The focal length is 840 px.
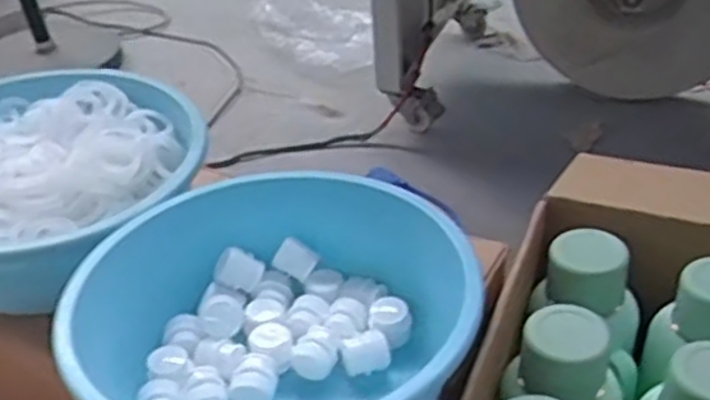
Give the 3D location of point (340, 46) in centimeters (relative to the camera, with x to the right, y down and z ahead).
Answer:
(-3.3, -36.0, 200.5)

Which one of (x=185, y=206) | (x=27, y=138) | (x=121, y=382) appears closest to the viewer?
(x=121, y=382)

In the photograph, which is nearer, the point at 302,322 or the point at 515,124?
the point at 302,322

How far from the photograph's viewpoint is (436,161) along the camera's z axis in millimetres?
1647

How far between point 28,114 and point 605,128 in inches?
44.82

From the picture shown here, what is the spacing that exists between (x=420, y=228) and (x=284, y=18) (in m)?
1.344

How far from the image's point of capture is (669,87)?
170.7 cm

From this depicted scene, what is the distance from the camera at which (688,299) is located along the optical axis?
852mm

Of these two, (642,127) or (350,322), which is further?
(642,127)

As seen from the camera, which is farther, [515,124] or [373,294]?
[515,124]

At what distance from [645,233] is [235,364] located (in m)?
0.477

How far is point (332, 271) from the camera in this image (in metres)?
0.885

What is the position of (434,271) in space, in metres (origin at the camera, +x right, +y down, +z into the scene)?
(0.082, 0.074, 0.853)

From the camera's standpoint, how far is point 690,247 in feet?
2.955

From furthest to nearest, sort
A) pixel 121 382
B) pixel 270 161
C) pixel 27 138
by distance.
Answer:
pixel 270 161 > pixel 27 138 > pixel 121 382

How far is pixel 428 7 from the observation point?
1614 millimetres

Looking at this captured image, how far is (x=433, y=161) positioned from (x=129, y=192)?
786mm

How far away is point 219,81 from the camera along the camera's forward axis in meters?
1.880

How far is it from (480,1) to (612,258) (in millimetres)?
1254

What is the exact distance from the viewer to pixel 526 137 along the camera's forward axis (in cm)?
170.1

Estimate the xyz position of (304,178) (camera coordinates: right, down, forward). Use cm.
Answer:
(-5.2, -2.2, 87.6)

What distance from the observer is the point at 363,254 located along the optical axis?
88.4cm

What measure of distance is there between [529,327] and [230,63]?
1.275 m
